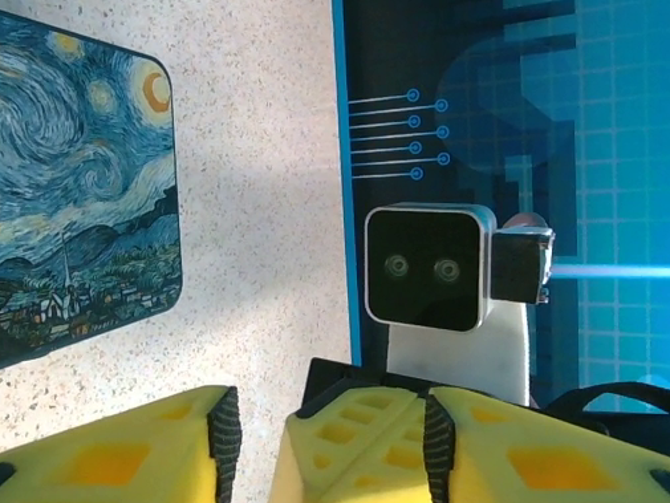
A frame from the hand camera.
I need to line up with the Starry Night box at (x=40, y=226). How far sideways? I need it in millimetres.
left 112 millimetres

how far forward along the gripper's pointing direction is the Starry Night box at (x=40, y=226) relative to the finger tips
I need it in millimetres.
approx. 106 millimetres

